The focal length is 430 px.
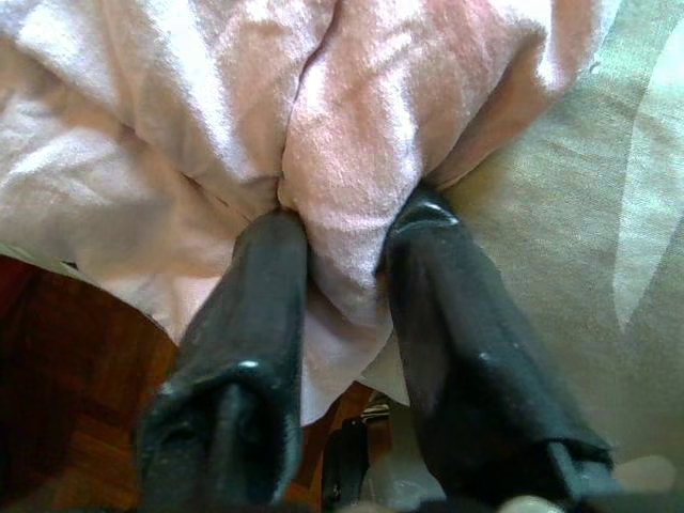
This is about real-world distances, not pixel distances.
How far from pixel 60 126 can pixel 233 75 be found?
5.3cm

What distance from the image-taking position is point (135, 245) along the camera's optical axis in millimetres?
115

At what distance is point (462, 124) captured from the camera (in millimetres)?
74

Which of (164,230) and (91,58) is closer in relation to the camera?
(91,58)

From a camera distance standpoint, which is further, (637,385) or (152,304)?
(152,304)

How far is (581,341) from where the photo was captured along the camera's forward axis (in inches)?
3.57

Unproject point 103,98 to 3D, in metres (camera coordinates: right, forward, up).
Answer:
(-0.047, 0.085, 0.031)

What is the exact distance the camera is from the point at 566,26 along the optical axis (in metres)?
0.067

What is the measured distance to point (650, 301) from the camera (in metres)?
0.083

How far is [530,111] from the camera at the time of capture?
7.9 centimetres

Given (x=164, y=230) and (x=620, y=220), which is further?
(x=164, y=230)

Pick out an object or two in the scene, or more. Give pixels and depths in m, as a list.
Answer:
- pink blanket (342, 161): 0.072 m

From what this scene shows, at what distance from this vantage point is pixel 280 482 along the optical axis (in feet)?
0.223

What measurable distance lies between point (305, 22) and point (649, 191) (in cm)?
7.1

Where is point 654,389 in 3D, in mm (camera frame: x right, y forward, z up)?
(67, 88, -29)

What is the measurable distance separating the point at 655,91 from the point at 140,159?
0.352 feet

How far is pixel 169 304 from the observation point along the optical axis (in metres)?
0.118

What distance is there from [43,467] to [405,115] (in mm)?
1109
